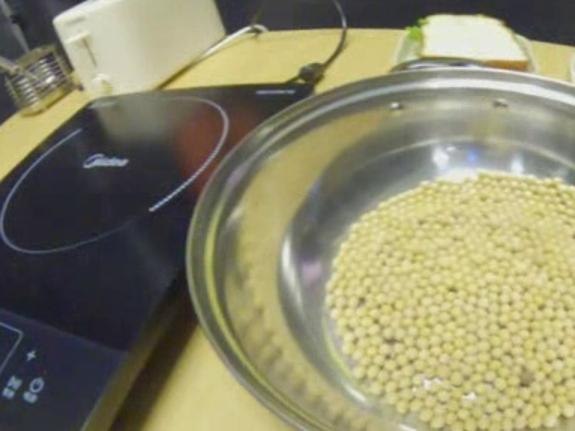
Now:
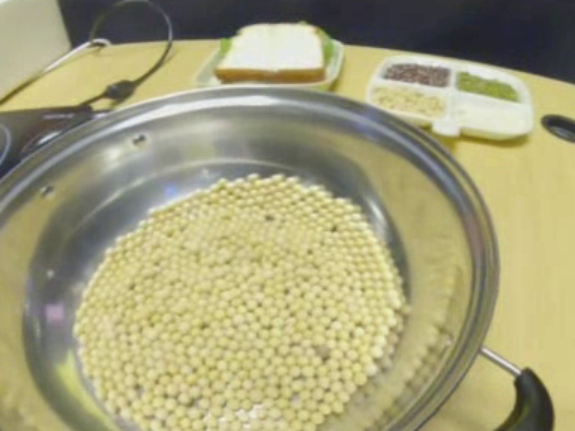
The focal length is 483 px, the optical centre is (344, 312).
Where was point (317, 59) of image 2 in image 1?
[516, 51]
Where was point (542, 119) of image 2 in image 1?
out of view
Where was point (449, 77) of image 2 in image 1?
out of view
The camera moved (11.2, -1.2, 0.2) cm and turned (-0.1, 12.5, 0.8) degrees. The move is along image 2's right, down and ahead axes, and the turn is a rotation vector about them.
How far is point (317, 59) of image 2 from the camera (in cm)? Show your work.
Match in image 1: (516, 51)
Lens distortion: too large to triangulate
Estimated depth ~ 43.6 cm
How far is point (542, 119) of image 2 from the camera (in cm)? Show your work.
Match in image 1: out of view, so can't triangulate
Estimated depth ~ 43.5 cm
